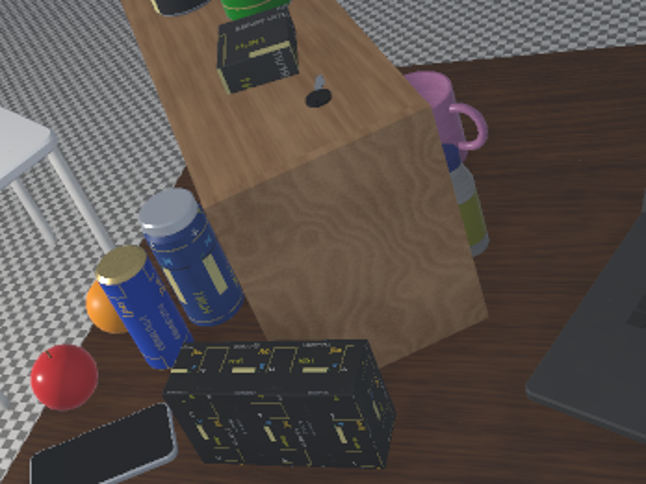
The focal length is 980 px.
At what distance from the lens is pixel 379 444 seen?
0.823 m

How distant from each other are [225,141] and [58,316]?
5.161ft

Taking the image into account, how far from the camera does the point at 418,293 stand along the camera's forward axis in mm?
879

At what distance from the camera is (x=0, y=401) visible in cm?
207.4

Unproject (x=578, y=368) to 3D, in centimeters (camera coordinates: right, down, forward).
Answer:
(21.5, 10.6, 83.8)

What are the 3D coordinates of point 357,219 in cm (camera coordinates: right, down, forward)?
(2.8, -1.9, 80.8)

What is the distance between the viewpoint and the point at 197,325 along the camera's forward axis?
3.361ft

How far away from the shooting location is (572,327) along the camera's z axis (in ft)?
2.860

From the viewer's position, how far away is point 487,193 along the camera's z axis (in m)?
1.053

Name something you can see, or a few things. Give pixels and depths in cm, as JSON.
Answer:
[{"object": "can", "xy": [143, 305], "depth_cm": 93.5}, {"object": "box", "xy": [283, 403], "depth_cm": 79.8}, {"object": "jar", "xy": [190, 256], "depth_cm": 95.5}]

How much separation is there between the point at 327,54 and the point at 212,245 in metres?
0.230

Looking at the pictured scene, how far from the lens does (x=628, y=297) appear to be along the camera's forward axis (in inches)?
34.58

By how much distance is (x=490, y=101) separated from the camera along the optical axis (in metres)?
1.175
